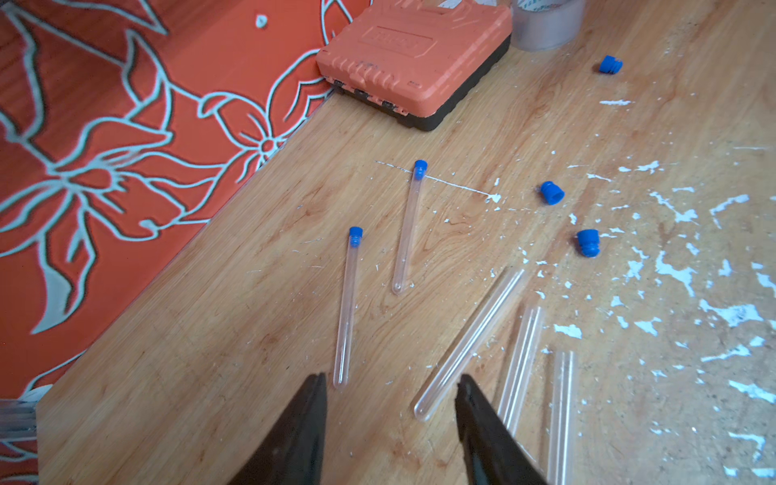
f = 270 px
Input: Would turning the camera left reduce the error in centring the blue stopper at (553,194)?
Output: No
Input: Would light from a torch held at the blue stopper have to travel left or right across the picture to reach the stoppered test tube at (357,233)?
Output: Left
